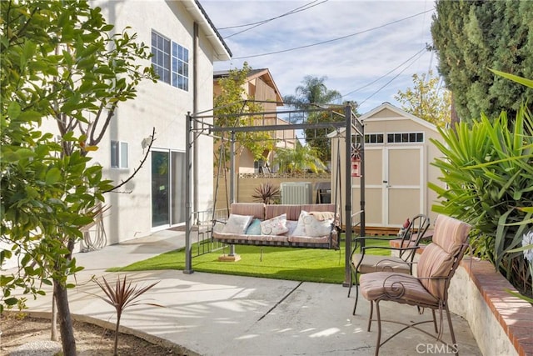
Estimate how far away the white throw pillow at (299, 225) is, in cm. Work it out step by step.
Opposite edges: (301, 210), (299, 236)
Real size ≈ 39.9 cm
Apparent size = √((301 - 299)² + (236 - 210)²) = 26 px
Focal length ≈ 400 px
Distance from the camera = focal length · real size / apparent size = 400 · 39.9 / 26 = 613.8 cm
